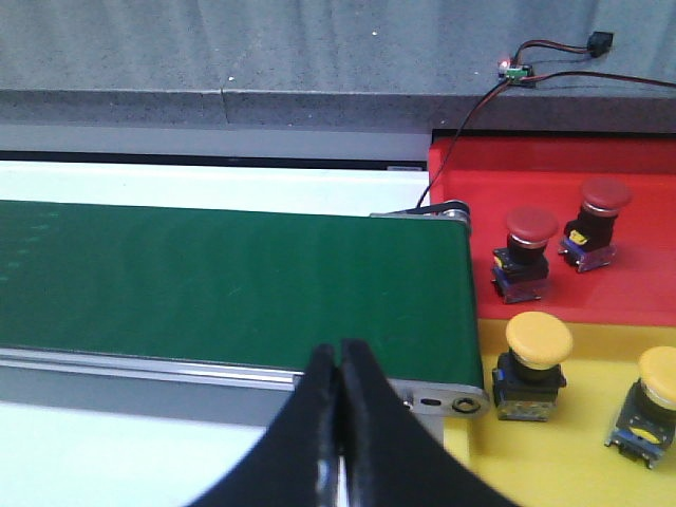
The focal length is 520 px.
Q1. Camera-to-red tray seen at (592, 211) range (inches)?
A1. 16.6 inches

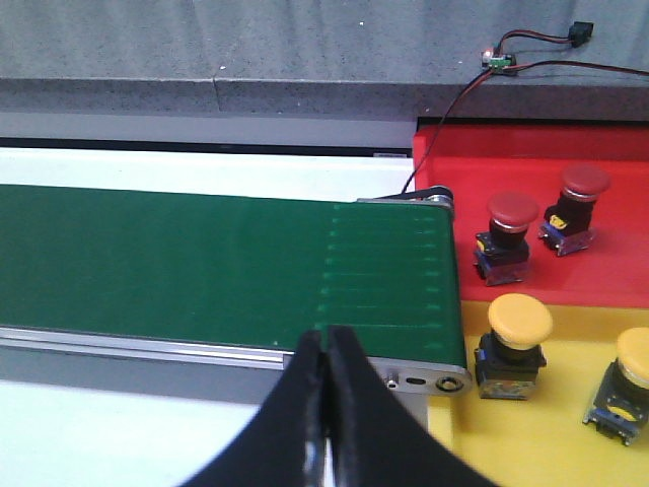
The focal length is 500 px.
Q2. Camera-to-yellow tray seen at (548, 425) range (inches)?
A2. 13.3 inches

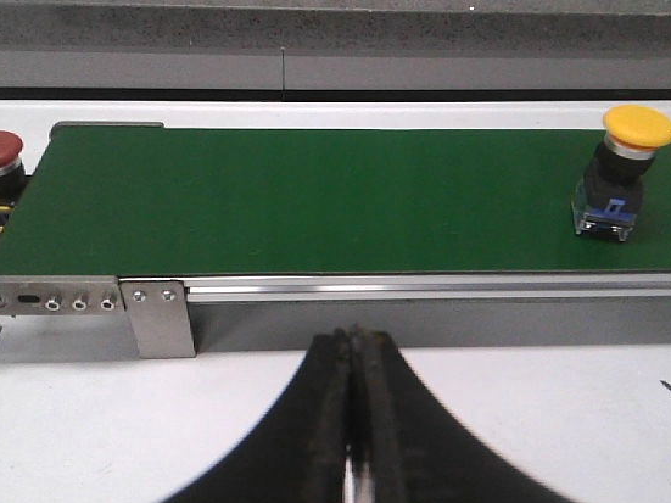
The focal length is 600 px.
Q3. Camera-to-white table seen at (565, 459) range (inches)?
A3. 13.3 inches

